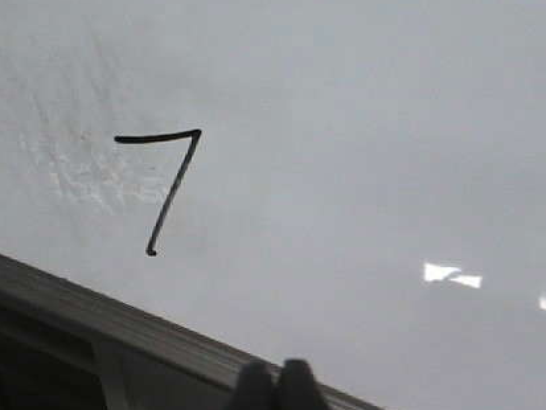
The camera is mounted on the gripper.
Give me the depth of point [214, 154]. Tell me briefly.
Somewhere near 0.307 m.

Can you estimate how far point [253, 127] is from point [261, 123]? Tell me briefly.
It comes to 0.004 m.

So how far away from us is point [261, 123] in this picture? Tell me briefly.
Close to 0.299 m.

Which has the larger distance to the camera, point [52, 195] or point [364, 349]? Tell me briefly.
It's point [52, 195].

